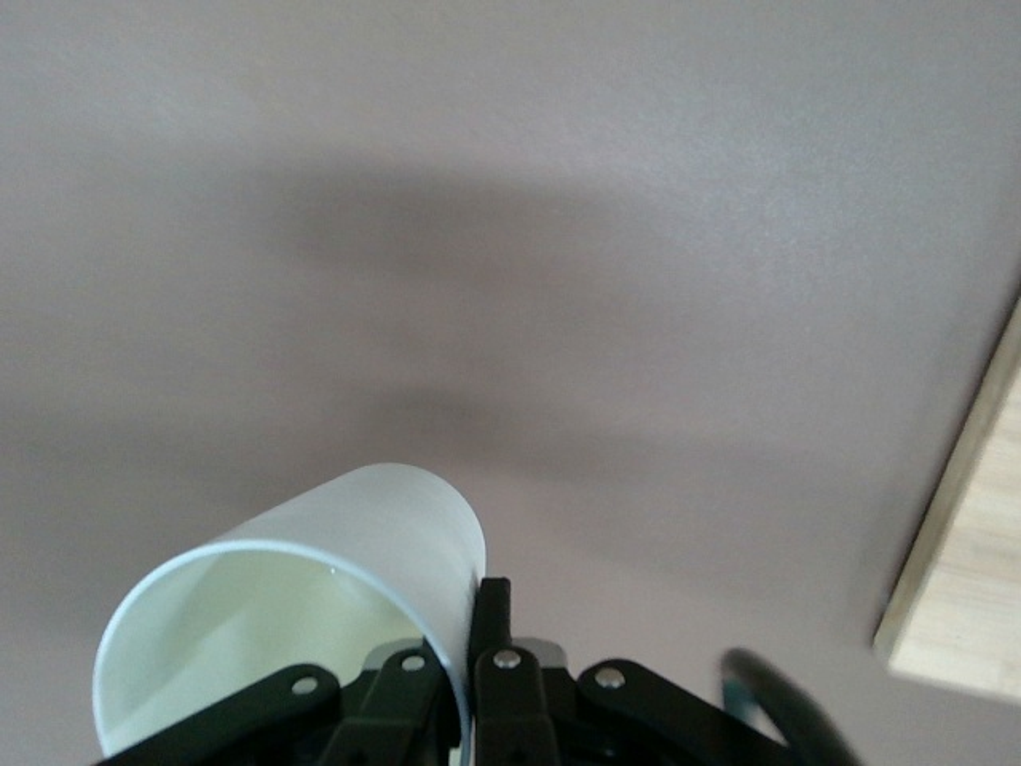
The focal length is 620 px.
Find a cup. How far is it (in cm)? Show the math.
Pixel: (367, 562)
Edge pixels: (119, 606), (469, 616)
Size in the image = sqrt((469 - 119)**2 + (616 - 606)**2) = 350 px
Physical size ~ 7.0 cm
Distance from the camera = focal length * physical size / size in the image = 620 * 7.0 / 350 = 12.4 cm
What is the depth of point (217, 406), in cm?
28.0
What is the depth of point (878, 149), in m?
0.222
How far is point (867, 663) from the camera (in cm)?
28.0
